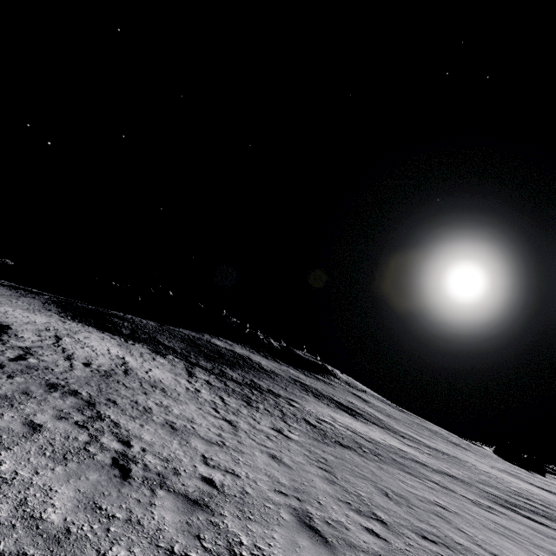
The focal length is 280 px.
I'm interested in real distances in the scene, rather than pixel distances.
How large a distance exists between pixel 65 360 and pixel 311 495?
540 inches

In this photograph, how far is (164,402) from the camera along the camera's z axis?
495 inches

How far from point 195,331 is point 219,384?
1333 inches

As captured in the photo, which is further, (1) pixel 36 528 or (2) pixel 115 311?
(2) pixel 115 311

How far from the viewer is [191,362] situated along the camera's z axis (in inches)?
1135

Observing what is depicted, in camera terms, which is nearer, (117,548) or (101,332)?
(117,548)

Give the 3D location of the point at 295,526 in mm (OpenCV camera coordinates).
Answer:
(366, 5113, 5711)

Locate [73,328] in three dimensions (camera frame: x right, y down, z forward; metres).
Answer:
(-17.64, 4.38, 23.97)

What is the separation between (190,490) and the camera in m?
5.75

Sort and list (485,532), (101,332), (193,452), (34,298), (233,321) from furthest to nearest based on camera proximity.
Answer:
(233,321)
(34,298)
(101,332)
(485,532)
(193,452)

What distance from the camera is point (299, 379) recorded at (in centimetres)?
4603

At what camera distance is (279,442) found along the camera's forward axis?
12391 millimetres

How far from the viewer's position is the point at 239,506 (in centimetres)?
579

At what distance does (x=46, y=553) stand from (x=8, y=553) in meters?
0.37

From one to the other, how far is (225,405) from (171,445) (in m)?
9.34

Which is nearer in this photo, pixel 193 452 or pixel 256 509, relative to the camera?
pixel 256 509

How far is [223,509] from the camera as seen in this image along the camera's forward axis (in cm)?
545

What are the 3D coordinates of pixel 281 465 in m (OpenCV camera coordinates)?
(0.10, 6.29, 9.34)

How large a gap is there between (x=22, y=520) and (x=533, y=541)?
641 inches

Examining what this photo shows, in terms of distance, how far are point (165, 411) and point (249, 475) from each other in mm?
5238

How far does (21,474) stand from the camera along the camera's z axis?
448 cm

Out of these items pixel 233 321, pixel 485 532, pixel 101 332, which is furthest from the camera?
pixel 233 321

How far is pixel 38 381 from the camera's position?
374 inches
